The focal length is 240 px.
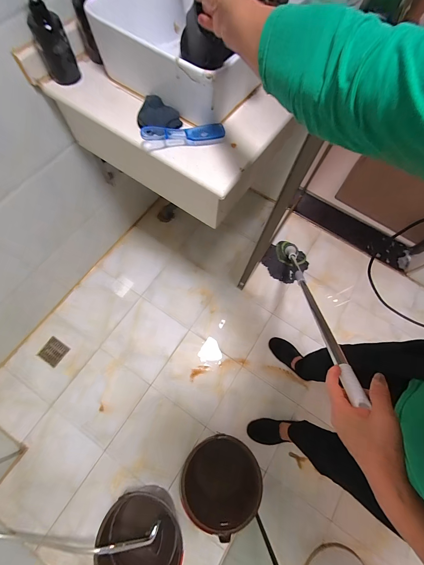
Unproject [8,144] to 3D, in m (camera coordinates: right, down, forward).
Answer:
(-0.581, -0.393, 0.697)

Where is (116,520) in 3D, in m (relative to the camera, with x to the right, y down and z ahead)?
(-0.344, 0.857, 0.879)

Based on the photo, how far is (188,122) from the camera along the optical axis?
59.5cm

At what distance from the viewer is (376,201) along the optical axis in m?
1.459

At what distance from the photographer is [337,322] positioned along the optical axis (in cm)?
122.8

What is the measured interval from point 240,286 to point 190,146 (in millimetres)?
741

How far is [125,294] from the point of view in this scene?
1.205 m

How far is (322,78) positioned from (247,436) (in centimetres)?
115.8

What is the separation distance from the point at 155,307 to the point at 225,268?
40.3 cm

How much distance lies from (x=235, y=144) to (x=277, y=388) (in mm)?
992

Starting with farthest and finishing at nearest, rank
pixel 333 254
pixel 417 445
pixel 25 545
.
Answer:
pixel 333 254
pixel 25 545
pixel 417 445

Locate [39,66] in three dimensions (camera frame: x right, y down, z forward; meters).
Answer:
(-0.411, -0.516, 0.583)

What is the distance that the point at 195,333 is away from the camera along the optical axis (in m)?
1.179

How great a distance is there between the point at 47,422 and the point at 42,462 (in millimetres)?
139

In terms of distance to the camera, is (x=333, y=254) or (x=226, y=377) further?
(x=333, y=254)

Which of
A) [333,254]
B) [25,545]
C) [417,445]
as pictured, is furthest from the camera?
[333,254]

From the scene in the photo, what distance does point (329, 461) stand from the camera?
729mm

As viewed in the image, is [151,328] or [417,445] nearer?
[417,445]

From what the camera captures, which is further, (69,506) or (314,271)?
(314,271)

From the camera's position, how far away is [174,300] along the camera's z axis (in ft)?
3.967

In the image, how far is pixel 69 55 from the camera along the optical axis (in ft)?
1.902

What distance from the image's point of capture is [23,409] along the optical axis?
103.6 cm

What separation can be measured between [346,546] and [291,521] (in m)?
0.209
